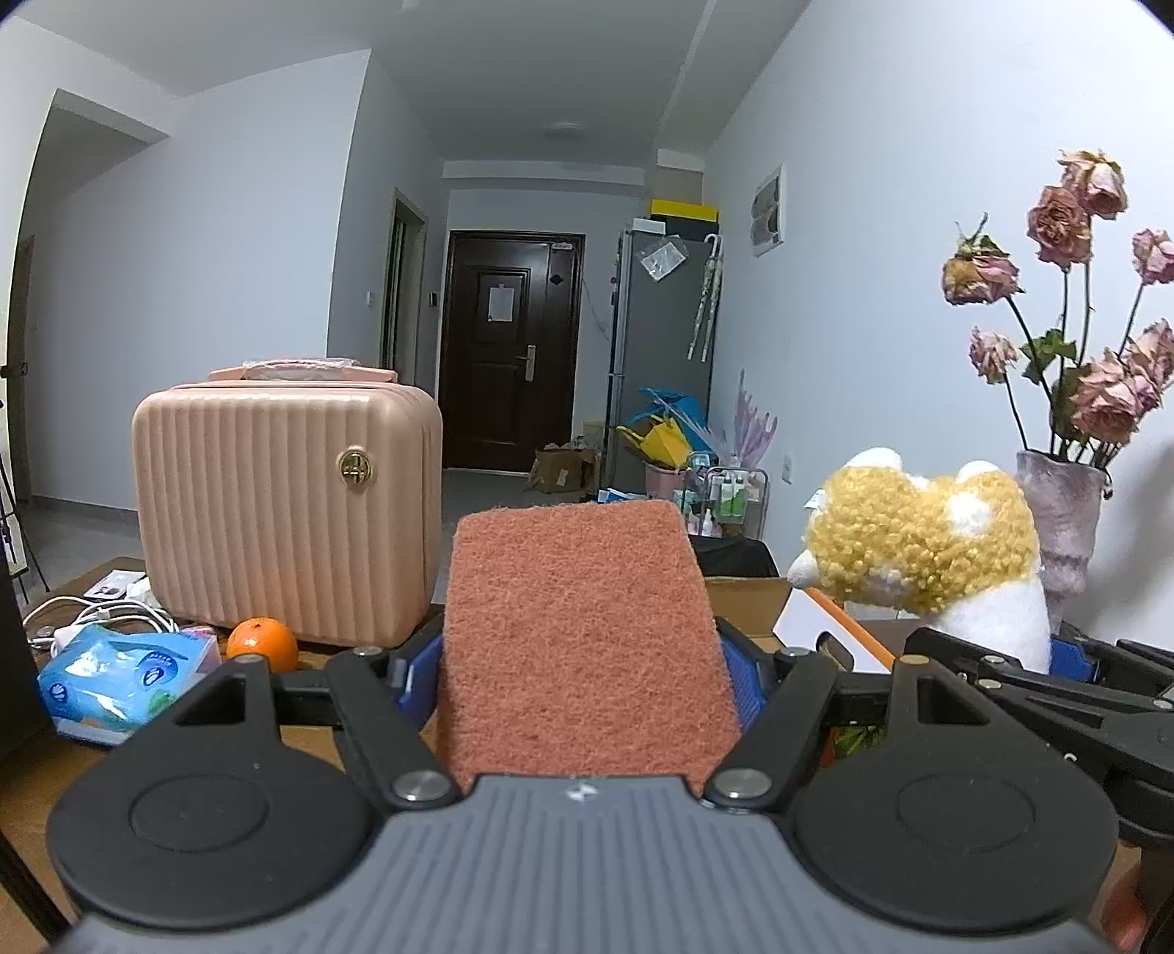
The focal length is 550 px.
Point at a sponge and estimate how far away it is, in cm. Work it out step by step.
Location: (583, 646)
Endpoints: (443, 643), (722, 646)
Size in the image = sqrt((722 - 443)^2 + (646 - 643)^2) = 279 px
Real size ≈ 6.6 cm
Distance = focal length * real size / size in the image = 550 * 6.6 / 279 = 13.0 cm
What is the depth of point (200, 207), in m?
2.136
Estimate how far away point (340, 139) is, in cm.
212.4
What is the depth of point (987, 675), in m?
0.127
